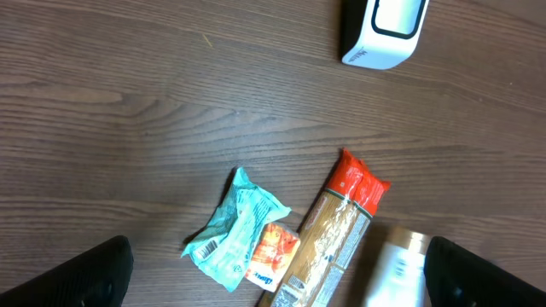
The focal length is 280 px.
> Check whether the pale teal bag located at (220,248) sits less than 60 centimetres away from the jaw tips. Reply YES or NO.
YES.
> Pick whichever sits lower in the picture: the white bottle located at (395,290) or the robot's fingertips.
The white bottle located at (395,290).
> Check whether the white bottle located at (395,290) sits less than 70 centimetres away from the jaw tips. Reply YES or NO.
YES.
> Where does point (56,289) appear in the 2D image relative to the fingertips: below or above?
Below.
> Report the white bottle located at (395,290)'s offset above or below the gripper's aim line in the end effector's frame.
25.3 centimetres down.
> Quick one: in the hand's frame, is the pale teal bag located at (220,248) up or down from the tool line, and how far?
17.0 centimetres down.
